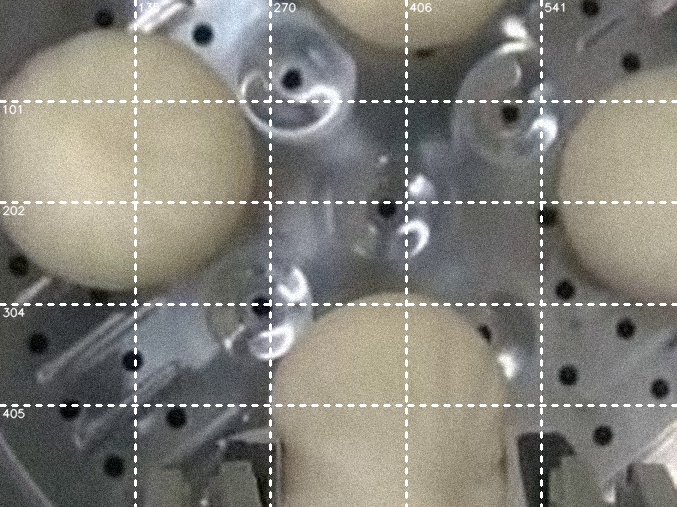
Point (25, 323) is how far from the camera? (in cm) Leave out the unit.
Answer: 25.5
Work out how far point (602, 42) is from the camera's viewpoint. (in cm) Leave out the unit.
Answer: 25.3
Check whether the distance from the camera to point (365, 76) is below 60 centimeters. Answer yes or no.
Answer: Yes
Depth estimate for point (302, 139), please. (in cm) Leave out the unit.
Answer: 25.7
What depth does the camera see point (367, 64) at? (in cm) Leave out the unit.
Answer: 25.6
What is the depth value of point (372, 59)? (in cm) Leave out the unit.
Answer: 25.6
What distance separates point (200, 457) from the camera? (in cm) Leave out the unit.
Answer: 25.6
